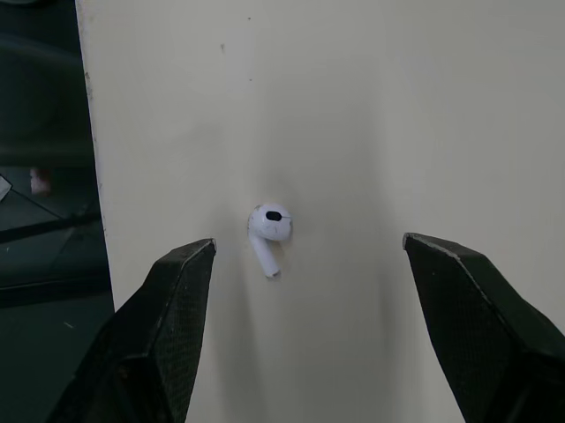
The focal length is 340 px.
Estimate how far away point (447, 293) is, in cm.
7.8
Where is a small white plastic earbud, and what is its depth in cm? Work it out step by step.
Pixel: (269, 224)
Edge pixels: (269, 204), (269, 278)
Span in the image = 278 - 204 = 74 px
Real span: about 3.1 cm
Distance = focal length * real span / span in the image = 340 * 3.1 / 74 = 14.2 cm
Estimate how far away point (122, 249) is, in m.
0.14
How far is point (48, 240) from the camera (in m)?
0.83
